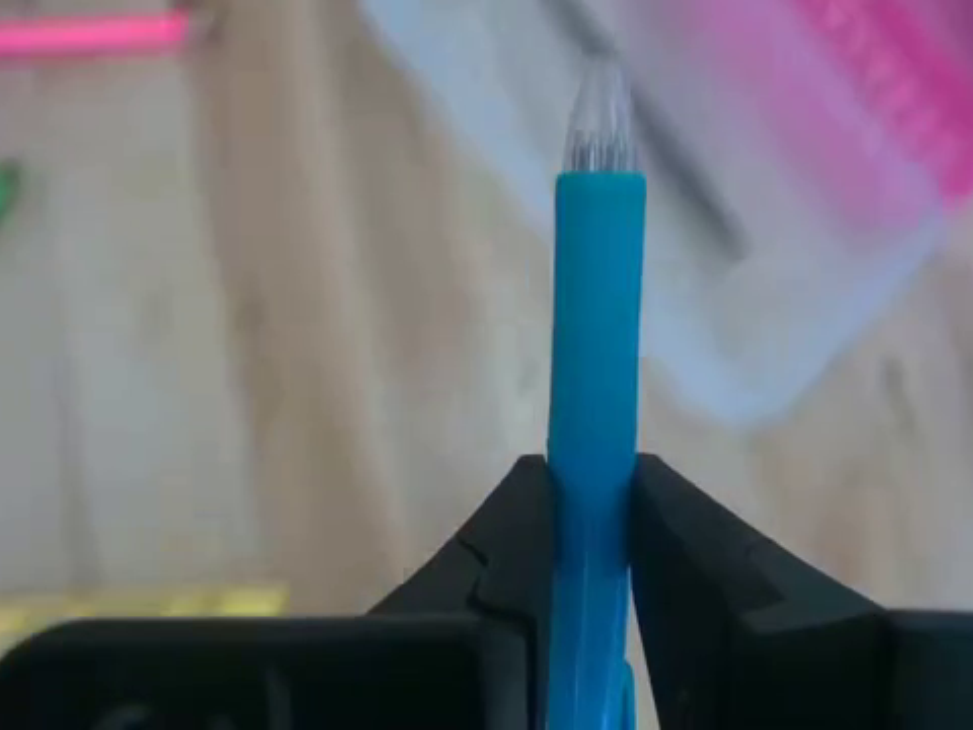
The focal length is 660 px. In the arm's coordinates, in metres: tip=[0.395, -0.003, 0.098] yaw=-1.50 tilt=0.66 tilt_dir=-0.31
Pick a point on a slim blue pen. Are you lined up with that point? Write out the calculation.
Slim blue pen: at (592, 323)
Where the gripper would land if lowered straight down: (454, 507)
Offset right in the image ≈ -0.007 m (measured in the arm's xy plane; from this camera angle, the point appears right of the landing spot)
Offset up in the image ≈ 0.021 m
Image right, in the arm's axes = (cos(yaw), sin(yaw)) = (cos(-1.50), sin(-1.50)) = (0.071, -0.997)
Image up, in the arm's axes = (-sin(yaw), cos(yaw)) = (0.997, 0.071)
Move = offset right × image right + offset up × image up = -0.007 × (0.071, -0.997) + 0.021 × (0.997, 0.071) = (0.020, 0.008) m
Target = tip + move = (0.395, -0.003) + (0.020, 0.008) = (0.415, 0.005) m
Distance to move = √(0.020² + 0.008²) = 0.022 m
Lined up (within 0.02 m)? 0.022 ≥ 0.02, so no
